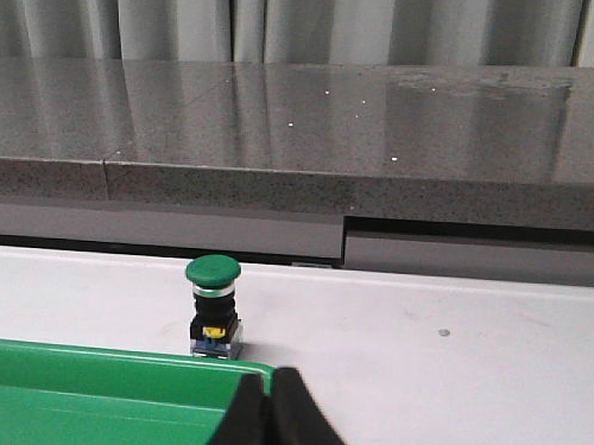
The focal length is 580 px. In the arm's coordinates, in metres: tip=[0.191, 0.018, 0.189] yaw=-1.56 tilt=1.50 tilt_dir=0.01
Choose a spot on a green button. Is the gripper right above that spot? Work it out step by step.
Green button: pixel (213, 272)
Where the gripper would land: below the picture
Error right in the picture ≈ -0.039 m
Error up in the picture ≈ 0.259 m
Picture right, in the arm's axes = (cos(yaw), sin(yaw)) = (cos(-1.56), sin(-1.56)) = (0.011, -1.000)
Picture up, in the arm's axes = (-sin(yaw), cos(yaw)) = (1.000, 0.011)
Move = error right × picture right + error up × picture up = -0.039 × (0.011, -1.000) + 0.259 × (1.000, 0.011) = (0.259, 0.042) m
New position = tip + move = (0.191, 0.018) + (0.259, 0.042) = (0.450, 0.060) m
Length of the move = √(0.259² + 0.042²) = 0.262 m
Lined up (within 0.02 m)? 0.262 ≥ 0.02, so no
